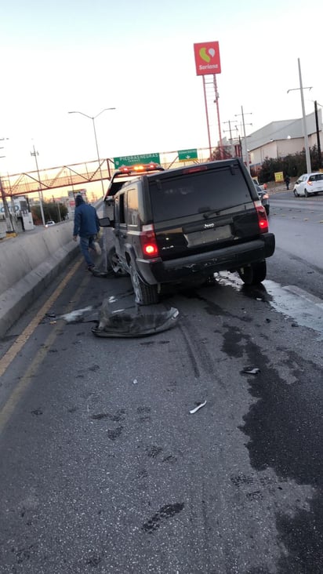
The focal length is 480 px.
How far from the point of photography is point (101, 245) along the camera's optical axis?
60.1 ft

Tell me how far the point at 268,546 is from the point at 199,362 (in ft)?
8.08

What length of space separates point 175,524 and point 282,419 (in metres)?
1.27

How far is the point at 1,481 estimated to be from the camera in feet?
10.1

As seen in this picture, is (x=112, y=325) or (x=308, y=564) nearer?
(x=308, y=564)

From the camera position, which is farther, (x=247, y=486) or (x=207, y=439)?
(x=207, y=439)

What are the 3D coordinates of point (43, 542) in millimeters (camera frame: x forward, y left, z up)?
(2477, 608, -1315)

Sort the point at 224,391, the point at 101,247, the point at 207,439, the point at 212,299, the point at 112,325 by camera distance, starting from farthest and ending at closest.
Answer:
the point at 101,247 → the point at 212,299 → the point at 112,325 → the point at 224,391 → the point at 207,439

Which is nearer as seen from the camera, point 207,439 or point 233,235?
point 207,439

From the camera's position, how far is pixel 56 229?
51.4 ft

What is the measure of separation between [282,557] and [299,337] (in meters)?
3.06

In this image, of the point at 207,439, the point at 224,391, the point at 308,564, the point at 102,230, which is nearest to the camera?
the point at 308,564

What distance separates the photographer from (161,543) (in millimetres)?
2375

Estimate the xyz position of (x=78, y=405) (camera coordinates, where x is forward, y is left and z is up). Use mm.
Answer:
(4031, 700, -996)

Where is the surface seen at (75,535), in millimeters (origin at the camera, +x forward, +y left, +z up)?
(2484, 444, -1287)

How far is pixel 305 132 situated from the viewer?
45.5 metres

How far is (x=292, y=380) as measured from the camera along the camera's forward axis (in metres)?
4.02

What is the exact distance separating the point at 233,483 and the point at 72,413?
1599 millimetres

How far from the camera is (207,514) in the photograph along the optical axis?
8.36 feet

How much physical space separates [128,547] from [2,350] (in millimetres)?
3877

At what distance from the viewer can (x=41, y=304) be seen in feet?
27.8

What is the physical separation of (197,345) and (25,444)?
2.27 metres

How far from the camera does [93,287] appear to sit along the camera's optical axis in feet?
31.7
